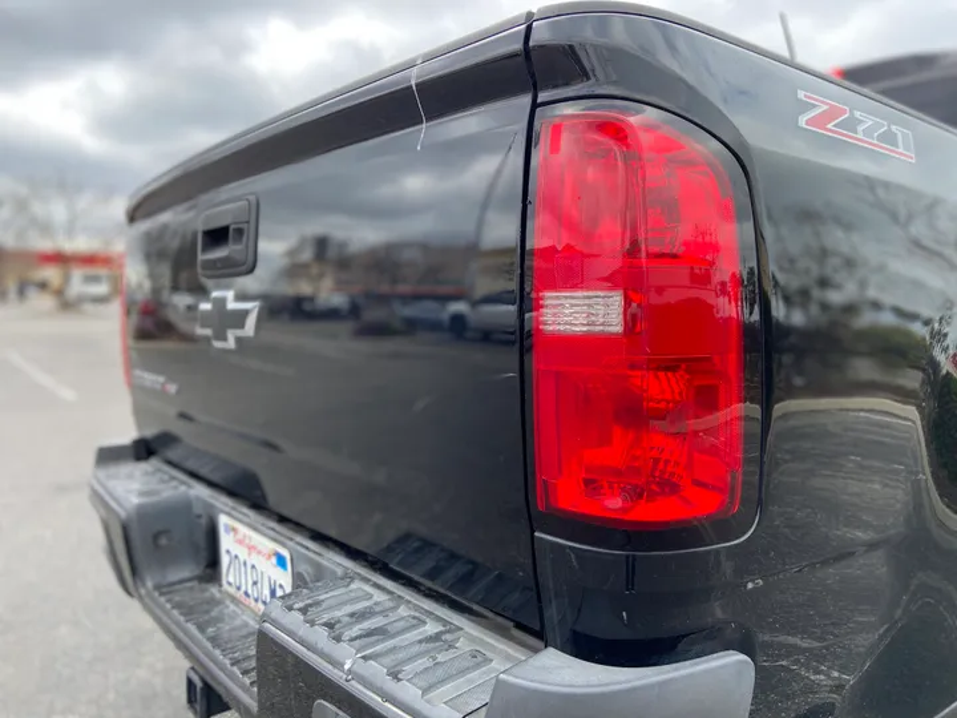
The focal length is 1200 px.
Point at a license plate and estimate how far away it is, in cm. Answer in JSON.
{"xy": [251, 565], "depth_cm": 174.2}
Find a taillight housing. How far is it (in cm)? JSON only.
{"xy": [636, 323], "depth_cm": 121.9}
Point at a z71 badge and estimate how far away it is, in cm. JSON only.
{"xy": [857, 130], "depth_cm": 139.2}
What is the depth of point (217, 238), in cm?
180.3
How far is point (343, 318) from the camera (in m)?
1.561
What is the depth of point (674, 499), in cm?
124.3
